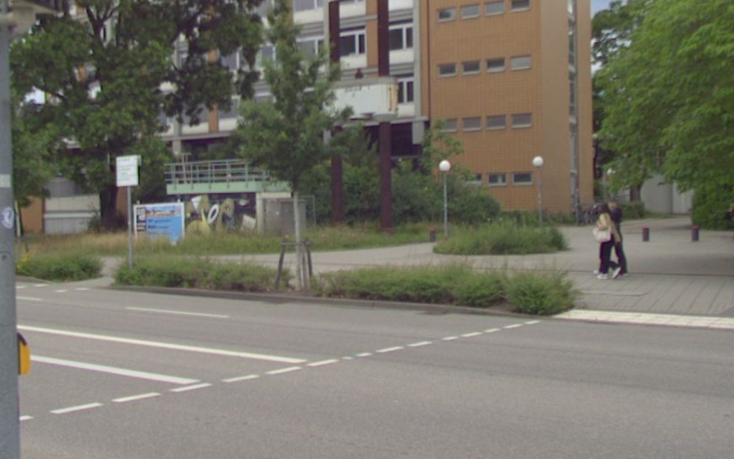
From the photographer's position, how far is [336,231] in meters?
36.9

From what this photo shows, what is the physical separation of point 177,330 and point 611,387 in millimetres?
7327

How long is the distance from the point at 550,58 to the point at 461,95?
20.3 feet

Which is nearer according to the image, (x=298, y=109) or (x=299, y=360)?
(x=299, y=360)

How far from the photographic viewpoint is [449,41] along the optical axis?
6084 cm

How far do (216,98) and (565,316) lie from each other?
1232 inches

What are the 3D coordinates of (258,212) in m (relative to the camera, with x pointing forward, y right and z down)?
(35.51, -4.36, -0.66)

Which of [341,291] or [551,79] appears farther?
[551,79]

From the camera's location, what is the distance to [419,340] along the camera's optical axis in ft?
42.4

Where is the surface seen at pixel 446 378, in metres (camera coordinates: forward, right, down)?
(9.78, 0.82, 1.54)

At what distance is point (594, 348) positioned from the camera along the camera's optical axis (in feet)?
40.4

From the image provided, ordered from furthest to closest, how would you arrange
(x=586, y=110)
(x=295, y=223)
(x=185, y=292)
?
(x=586, y=110) > (x=185, y=292) > (x=295, y=223)

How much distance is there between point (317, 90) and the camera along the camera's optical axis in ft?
61.7

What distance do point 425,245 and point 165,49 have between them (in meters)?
15.6

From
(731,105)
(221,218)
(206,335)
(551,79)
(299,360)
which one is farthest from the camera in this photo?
(551,79)

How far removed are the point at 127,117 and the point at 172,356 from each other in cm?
3078

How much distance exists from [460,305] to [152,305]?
273 inches

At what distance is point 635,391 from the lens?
9079 mm

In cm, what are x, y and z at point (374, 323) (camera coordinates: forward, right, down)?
(1548, 10, 156)

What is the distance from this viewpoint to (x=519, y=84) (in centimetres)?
5890

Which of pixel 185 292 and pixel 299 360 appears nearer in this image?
pixel 299 360

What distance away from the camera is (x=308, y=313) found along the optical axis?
17.4m

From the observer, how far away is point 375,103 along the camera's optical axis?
129ft
